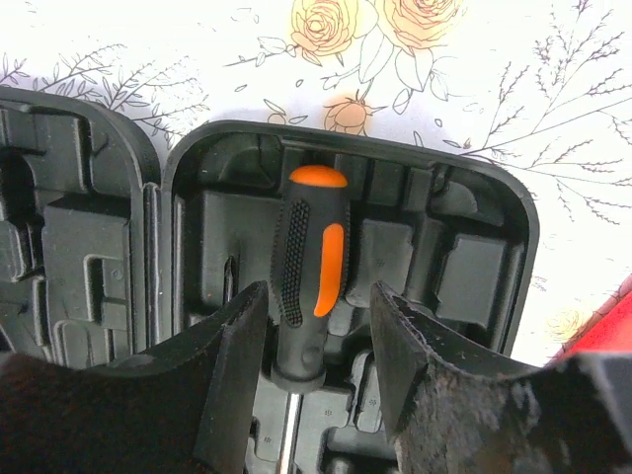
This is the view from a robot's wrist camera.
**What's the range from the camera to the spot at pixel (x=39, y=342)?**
About 19.3 cm.

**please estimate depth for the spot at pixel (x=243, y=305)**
I'd estimate 11.4 cm.

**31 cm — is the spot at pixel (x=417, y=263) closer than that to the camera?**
yes

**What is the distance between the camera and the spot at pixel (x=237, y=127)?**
Looks like 13.6 cm.

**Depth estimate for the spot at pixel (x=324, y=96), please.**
It's about 16.2 cm away.

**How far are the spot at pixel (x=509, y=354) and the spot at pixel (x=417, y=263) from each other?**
About 5.4 cm apart.

